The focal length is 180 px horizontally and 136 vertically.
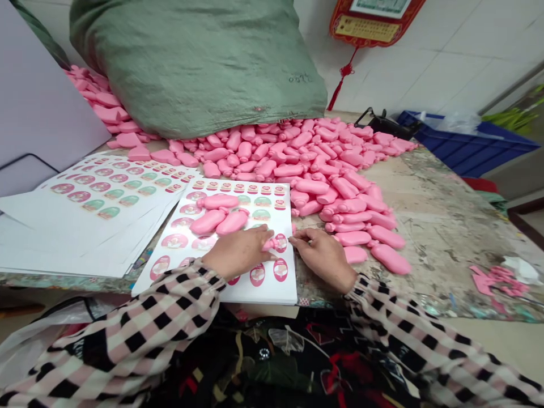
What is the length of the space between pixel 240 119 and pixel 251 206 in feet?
1.102

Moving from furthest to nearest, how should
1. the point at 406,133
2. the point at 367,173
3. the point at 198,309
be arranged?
the point at 406,133
the point at 367,173
the point at 198,309

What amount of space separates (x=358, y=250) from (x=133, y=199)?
50.5 centimetres

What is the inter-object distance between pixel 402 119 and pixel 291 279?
1228mm

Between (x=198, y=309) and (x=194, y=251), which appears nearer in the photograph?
(x=198, y=309)

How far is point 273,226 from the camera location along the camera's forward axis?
37.4 centimetres

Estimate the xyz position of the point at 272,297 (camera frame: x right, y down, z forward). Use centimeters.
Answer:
(0.0, 19.5, 28.2)

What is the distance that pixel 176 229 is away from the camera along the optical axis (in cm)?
33.2

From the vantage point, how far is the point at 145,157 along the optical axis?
0.492 m

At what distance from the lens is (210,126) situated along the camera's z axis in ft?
1.594

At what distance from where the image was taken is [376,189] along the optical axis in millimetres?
489

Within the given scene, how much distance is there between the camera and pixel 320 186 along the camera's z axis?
0.408 metres

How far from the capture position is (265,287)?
289mm

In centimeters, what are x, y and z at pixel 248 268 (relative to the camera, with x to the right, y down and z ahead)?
(-3.3, 11.8, 24.4)

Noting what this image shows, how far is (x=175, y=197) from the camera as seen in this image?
40.4 cm

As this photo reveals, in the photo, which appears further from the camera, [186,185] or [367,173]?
[367,173]

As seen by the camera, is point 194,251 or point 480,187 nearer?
point 194,251

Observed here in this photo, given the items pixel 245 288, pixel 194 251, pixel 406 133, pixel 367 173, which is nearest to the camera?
pixel 245 288

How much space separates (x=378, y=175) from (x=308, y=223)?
0.372 metres

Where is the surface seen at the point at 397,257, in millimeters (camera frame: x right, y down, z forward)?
(243, 138, 363)

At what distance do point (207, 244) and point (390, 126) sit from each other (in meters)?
0.906

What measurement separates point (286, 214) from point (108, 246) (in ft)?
1.163

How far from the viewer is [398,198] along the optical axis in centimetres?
53.3
